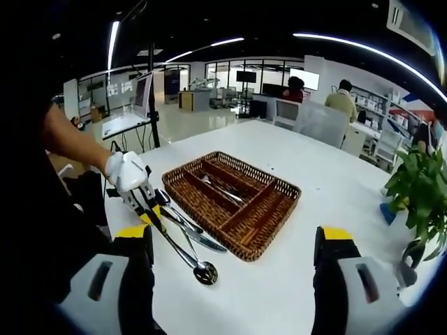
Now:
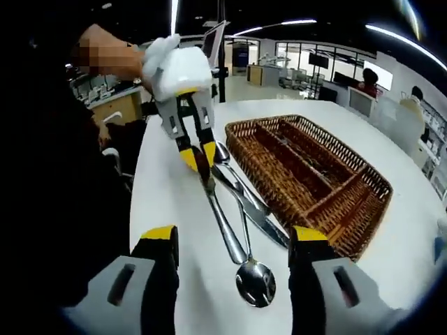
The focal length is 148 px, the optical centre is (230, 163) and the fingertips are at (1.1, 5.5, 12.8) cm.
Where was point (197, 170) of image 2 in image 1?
[152, 224]
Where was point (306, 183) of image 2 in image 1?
[224, 206]
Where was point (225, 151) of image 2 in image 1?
[166, 196]
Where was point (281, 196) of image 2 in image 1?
[204, 220]
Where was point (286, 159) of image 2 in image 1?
[208, 192]
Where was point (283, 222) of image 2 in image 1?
[211, 235]
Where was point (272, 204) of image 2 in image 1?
[202, 226]
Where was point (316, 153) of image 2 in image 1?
[231, 181]
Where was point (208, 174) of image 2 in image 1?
[160, 223]
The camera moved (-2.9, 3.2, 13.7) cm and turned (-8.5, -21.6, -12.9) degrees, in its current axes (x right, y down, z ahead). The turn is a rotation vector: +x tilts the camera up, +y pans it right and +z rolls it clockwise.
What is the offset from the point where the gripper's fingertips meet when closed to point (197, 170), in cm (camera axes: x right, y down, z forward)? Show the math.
In image 1: (152, 224)
Lens distortion: too large to triangulate
Depth: about 23.4 cm
Right of the camera: about -5.4 cm
Down from the camera: about 1.2 cm
Offset = (right, down, depth) - fingertips = (-5.4, 1.2, 23.4) - (1.1, 5.5, 12.8) = (-6.5, -4.3, 10.6) cm
Between the fingers? no
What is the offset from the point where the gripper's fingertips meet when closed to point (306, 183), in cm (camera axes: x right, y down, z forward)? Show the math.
In image 1: (224, 206)
Lens distortion: too large to triangulate
Depth: about 24.1 cm
Right of the camera: about 13.7 cm
Down from the camera: about 3.7 cm
Offset = (right, down, depth) - fingertips = (13.7, 3.7, 24.1) - (1.1, 5.5, 12.8) = (12.6, -1.8, 11.3) cm
Between the fingers? no
